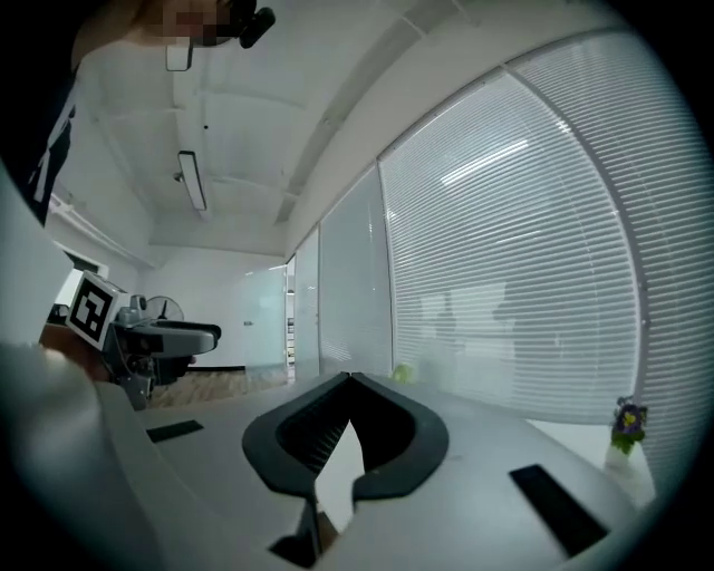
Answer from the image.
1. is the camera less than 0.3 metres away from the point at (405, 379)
Nope.
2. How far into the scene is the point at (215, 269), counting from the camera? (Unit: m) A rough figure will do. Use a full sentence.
From the lens, the point at (215, 269) is about 2.48 metres away.
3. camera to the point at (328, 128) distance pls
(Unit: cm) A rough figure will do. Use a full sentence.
The distance from the camera to the point at (328, 128) is 165 centimetres.
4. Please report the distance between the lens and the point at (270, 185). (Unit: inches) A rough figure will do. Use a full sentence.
In this image, the depth of the point at (270, 185) is roughly 94 inches.
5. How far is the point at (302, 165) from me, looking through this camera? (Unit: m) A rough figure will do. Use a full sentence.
The point at (302, 165) lies at roughly 2.17 metres from the camera.
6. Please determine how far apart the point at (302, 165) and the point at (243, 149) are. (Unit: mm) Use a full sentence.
The actual distance between the point at (302, 165) and the point at (243, 149) is close to 879 millimetres.
